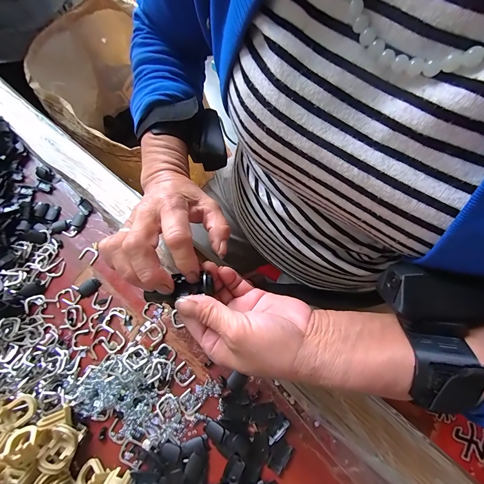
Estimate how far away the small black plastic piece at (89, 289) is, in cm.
28.4
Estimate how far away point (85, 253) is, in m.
0.296
